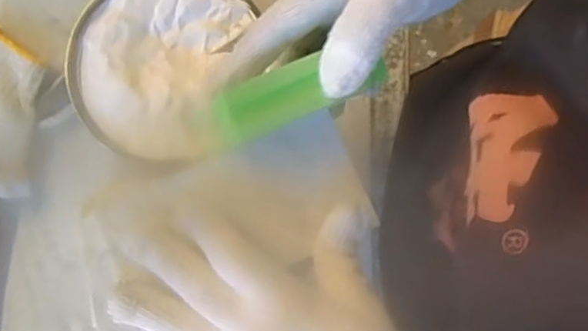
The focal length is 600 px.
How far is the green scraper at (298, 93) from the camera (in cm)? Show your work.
Endpoints: (215, 126), (383, 59)
Physical span: about 9.7 cm
Span in pixels = sqrt((383 - 215)^2 + (126 - 59)^2) = 181 px
Distance = focal length * physical span / span in pixels = 600 * 9.7 / 181 = 32.2 cm
